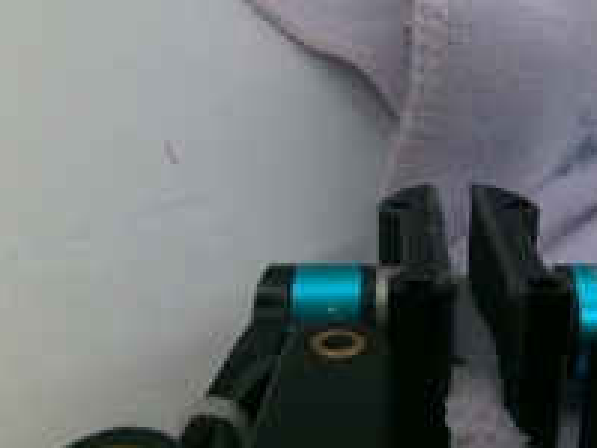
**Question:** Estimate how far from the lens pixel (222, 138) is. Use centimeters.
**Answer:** ~14.1 cm.

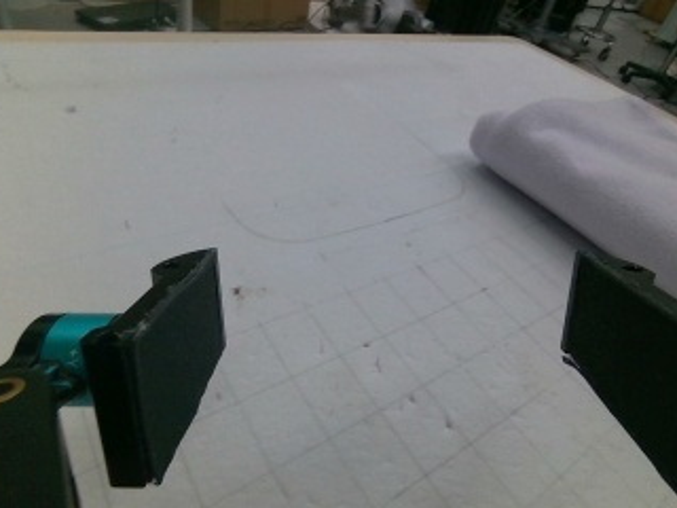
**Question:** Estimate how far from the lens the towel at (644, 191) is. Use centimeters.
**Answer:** ~22.3 cm.

